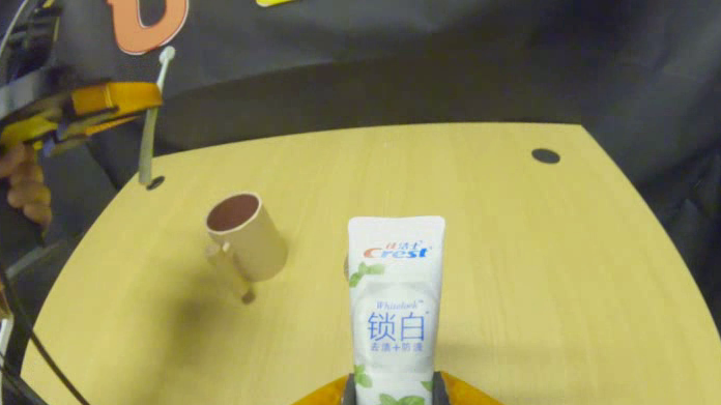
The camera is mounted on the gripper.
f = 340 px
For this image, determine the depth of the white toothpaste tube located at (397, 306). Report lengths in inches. 4.4 inches.
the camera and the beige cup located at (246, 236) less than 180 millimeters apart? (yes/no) No.
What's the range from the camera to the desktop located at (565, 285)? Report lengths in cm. 33.5 centimeters.
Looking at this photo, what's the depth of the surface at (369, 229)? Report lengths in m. 0.121 meters.
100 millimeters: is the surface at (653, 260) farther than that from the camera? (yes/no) Yes.
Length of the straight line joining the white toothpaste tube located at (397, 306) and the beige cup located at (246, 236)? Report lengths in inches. 12.1 inches.
